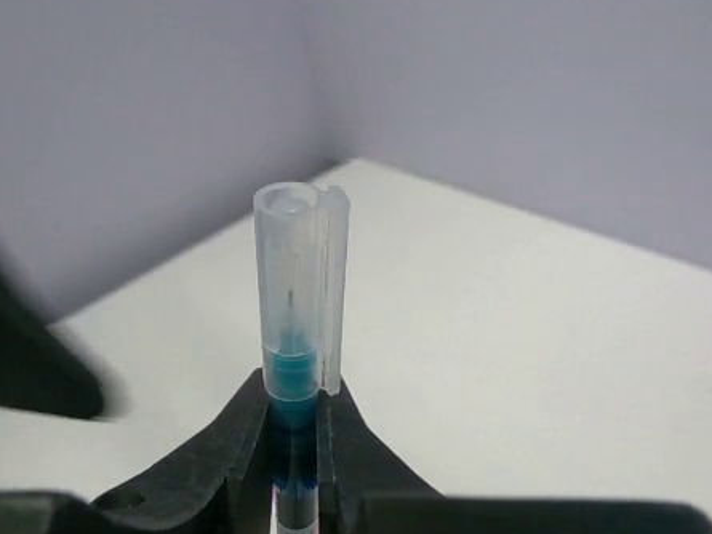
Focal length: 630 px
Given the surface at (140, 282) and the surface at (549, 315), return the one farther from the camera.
the surface at (140, 282)

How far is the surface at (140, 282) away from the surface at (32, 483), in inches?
11.6 inches

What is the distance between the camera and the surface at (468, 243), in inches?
28.0 inches

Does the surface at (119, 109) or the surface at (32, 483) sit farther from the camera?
the surface at (119, 109)

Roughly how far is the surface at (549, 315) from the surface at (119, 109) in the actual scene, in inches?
21.0 inches

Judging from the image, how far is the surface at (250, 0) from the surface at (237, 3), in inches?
0.8 inches

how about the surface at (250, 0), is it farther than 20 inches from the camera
yes

